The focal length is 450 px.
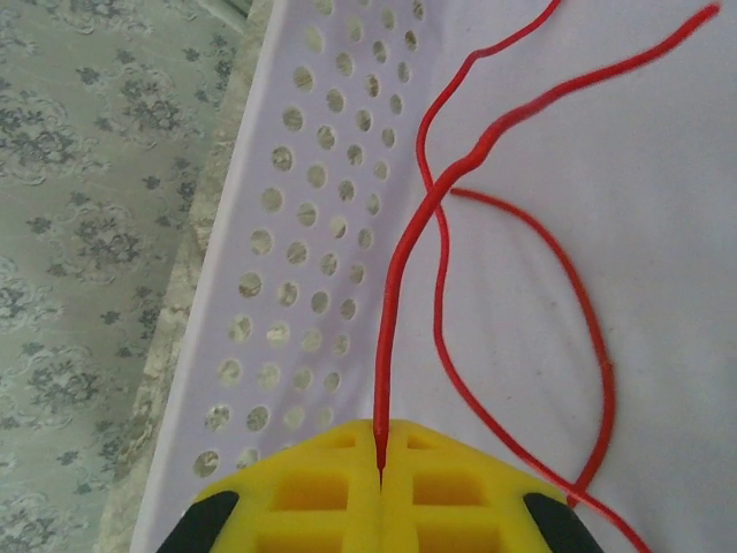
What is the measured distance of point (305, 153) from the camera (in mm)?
156

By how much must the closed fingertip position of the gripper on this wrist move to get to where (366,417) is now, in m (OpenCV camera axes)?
(-0.004, 0.024, 0.096)

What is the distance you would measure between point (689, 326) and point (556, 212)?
5.4 cm

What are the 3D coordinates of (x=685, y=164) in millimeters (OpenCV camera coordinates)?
(93, -34, 133)

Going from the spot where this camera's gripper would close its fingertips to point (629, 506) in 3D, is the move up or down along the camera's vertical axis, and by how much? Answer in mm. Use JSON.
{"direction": "down", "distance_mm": 28}

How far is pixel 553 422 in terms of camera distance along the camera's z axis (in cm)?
14.1

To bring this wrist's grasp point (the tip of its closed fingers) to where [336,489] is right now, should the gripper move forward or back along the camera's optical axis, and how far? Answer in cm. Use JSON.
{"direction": "back", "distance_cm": 2.3}

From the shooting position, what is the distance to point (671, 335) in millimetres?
126

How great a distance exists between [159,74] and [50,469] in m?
0.326

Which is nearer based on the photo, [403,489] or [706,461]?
[403,489]

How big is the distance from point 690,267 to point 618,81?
0.224 ft

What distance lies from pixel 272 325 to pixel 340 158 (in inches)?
2.58

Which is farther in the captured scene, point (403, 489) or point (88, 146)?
point (88, 146)

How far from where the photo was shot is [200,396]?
0.143m

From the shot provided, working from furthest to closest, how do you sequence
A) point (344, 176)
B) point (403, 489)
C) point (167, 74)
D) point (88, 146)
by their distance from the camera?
point (167, 74) → point (88, 146) → point (344, 176) → point (403, 489)

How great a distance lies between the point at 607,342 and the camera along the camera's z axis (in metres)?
0.137

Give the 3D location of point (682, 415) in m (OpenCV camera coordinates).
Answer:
(0.083, 0.037, 0.121)

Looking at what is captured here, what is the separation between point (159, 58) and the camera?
365 millimetres

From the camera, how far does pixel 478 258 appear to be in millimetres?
170

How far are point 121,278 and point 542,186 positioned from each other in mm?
340

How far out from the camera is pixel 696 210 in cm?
12.9

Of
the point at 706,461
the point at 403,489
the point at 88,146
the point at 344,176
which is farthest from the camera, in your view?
the point at 88,146

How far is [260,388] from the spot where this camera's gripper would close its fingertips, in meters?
0.078

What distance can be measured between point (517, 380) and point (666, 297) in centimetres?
5.1

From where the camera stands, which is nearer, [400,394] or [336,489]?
[336,489]

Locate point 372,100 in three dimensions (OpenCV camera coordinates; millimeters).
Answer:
(-1, -68, 173)

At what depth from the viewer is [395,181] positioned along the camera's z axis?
0.621 ft
